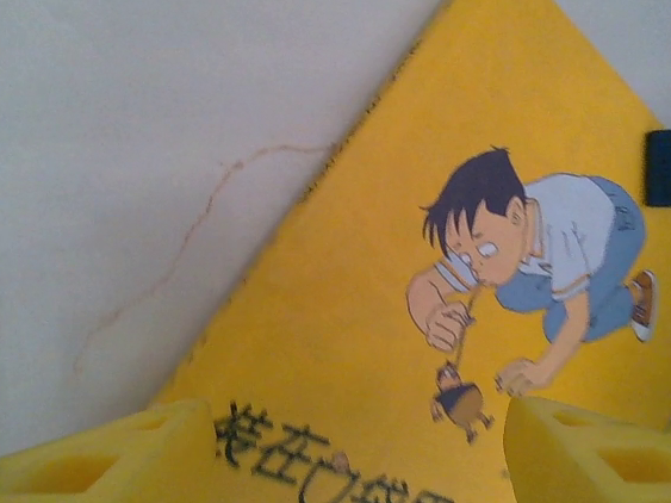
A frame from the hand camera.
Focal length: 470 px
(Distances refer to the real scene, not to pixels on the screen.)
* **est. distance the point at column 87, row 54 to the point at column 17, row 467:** 88 mm
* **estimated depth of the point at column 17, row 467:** 68 mm
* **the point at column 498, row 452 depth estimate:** 139 mm
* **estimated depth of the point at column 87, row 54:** 110 mm
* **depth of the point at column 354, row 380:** 124 mm
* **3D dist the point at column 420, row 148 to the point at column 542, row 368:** 79 mm
